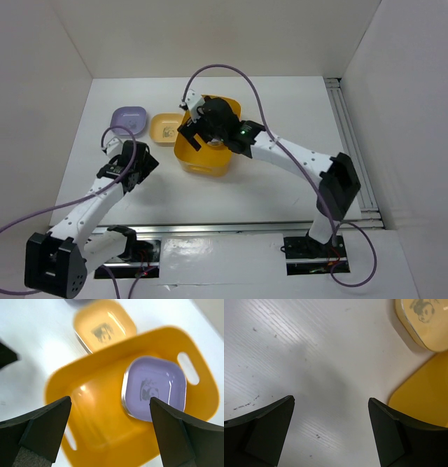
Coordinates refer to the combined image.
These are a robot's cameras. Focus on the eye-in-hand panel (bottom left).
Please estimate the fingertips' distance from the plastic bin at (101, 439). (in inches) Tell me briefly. It measures 8.7 in.
